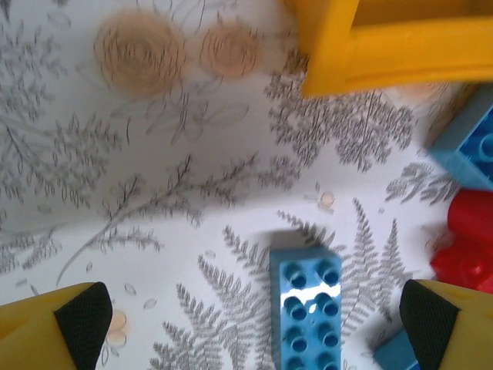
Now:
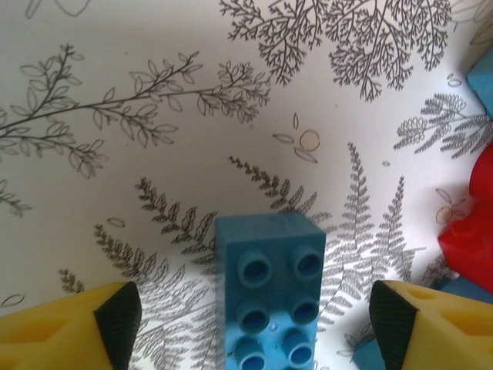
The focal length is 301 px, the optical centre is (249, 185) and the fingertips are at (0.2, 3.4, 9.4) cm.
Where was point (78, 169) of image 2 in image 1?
[191, 223]
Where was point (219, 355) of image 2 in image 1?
[274, 350]
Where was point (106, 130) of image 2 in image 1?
[207, 199]
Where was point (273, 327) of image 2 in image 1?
[311, 321]
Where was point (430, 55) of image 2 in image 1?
[402, 139]
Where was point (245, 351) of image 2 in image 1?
[294, 336]
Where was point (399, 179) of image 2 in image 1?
[392, 220]
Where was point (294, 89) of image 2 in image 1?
[315, 168]
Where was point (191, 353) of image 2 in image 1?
[255, 347]
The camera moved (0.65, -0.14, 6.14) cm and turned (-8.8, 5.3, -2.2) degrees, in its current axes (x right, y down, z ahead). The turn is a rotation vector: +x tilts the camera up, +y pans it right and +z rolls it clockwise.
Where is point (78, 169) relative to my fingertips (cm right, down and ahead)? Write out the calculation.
Match in image 1: (191, 223)
Lens distortion: small
Corrected for the turn = (191, 223) rotated by (8.8, -5.3, 2.2) degrees = (161, 174)
Parallax in x = 161 − 78 = 83 px
Pixels from centre = 161 − 249 = -88 px
Depth = (focal length × move right − pixels from centre × move ahead) ÷ parallax = (301 × 0.65 − (-88) × 6.14) ÷ 83 = (195.65 − (-540.32)) ÷ 83 = 735.97 ÷ 83 = 8.9 cm
Right of the camera = (x − centre x) × depth ÷ focal length = (78 − 249) × 8.9 ÷ 301 = -5.1 cm
Down from the camera = (y − centre y) × depth ÷ focal length = (169 − 185) × 8.9 ÷ 301 = -0.5 cm
Offset = (right, down, depth) − fingertips = (-5.1, -0.5, 8.9) − (0.2, 3.4, 9.4) = (-5.3, -3.9, -0.5) cm
Between the fingers? no
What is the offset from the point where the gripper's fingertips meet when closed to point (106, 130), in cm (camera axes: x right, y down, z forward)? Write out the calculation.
Match in image 1: (207, 199)
Lens distortion: small
Corrected for the turn = (207, 199) rotated by (8.8, -5.3, 2.2) degrees = (178, 150)
Parallax in x = 178 − 106 = 72 px
Pixels from centre = 178 − 249 = -71 px
Depth = (focal length × move right − pixels from centre × move ahead) ÷ parallax = (301 × 0.65 − (-71) × 6.14) ÷ 72 = (195.65 − (-435.94)) ÷ 72 = 631.59 ÷ 72 = 8.8 cm
Right of the camera = (x − centre x) × depth ÷ focal length = (106 − 249) × 8.8 ÷ 301 = -4.2 cm
Down from the camera = (y − centre y) × depth ÷ focal length = (130 − 185) × 8.8 ÷ 301 = -1.6 cm
Offset = (right, down, depth) − fingertips = (-4.2, -1.6, 8.8) − (0.2, 3.4, 9.4) = (-4.4, -5.0, -0.6) cm
Between the fingers? no
